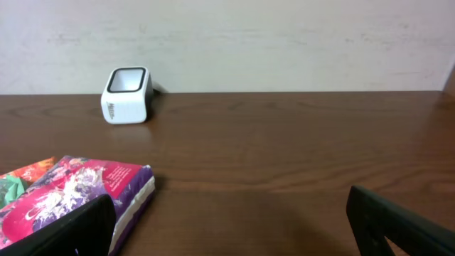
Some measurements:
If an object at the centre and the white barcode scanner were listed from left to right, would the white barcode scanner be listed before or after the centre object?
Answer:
before
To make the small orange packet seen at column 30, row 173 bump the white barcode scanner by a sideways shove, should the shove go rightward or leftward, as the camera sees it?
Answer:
rightward
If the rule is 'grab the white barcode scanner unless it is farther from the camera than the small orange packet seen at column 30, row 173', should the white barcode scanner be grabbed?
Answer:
no
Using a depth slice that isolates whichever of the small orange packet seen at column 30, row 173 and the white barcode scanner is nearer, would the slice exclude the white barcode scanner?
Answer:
yes
